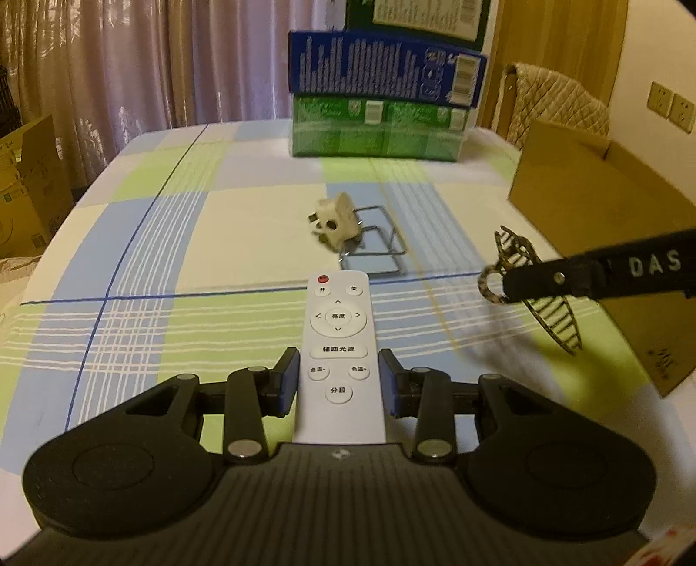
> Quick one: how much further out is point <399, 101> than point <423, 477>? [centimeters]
34.8 cm
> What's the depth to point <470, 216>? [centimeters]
36.4 cm
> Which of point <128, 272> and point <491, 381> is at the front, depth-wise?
point <491, 381>
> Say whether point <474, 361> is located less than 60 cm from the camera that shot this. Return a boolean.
true
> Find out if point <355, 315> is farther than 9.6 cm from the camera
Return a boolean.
true
